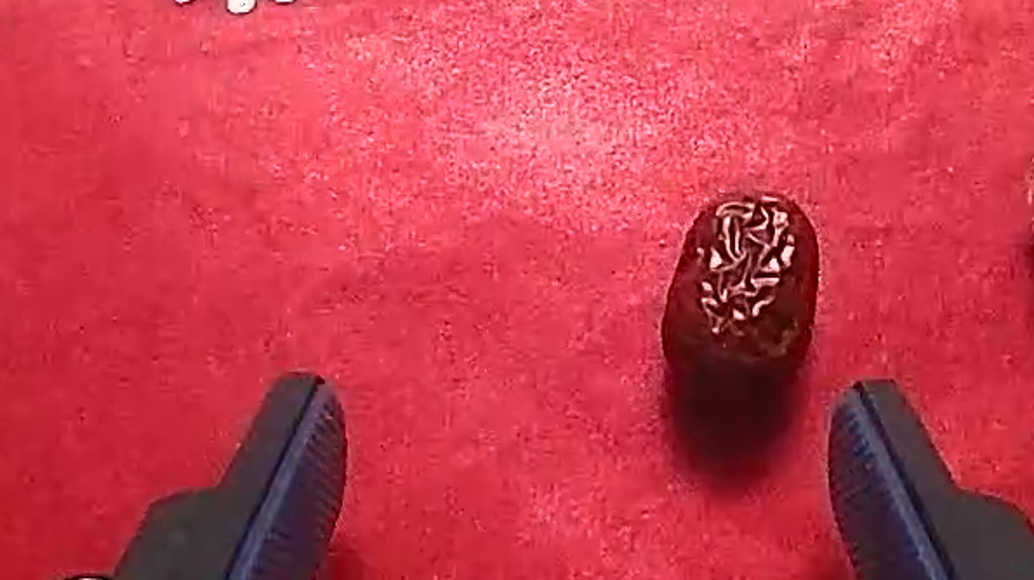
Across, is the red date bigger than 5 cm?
nope
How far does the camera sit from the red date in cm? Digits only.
13.3
